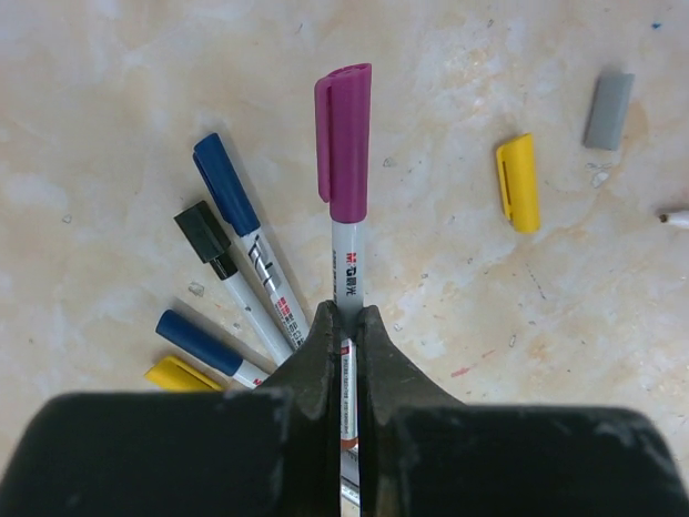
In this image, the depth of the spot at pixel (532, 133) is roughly 0.177m.
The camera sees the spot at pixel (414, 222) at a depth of 0.195m.
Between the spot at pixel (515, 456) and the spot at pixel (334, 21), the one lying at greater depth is the spot at pixel (334, 21).
